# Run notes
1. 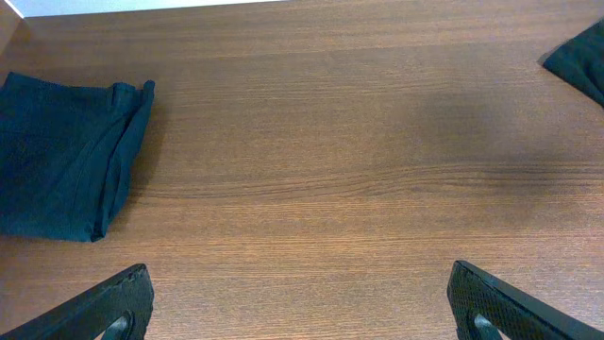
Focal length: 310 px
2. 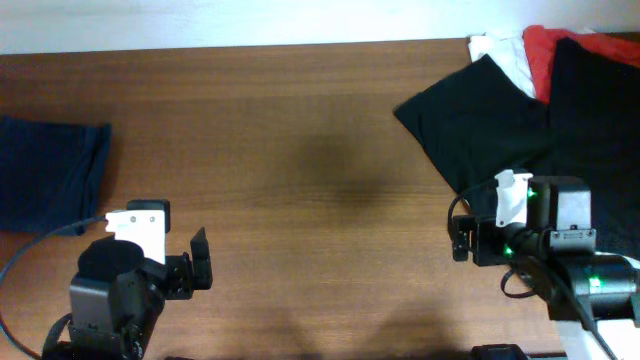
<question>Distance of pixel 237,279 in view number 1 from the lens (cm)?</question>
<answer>37.4</answer>
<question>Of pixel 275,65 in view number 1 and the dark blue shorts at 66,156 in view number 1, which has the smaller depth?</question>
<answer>dark blue shorts at 66,156 in view number 1</answer>
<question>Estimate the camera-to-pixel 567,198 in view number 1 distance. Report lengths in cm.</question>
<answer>39.9</answer>
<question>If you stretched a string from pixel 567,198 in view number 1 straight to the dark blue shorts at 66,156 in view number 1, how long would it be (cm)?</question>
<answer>68.4</answer>
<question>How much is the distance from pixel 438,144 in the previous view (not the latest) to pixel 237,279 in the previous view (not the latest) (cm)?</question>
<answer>33.2</answer>
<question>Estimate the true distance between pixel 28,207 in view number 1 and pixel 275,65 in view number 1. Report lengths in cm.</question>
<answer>40.8</answer>
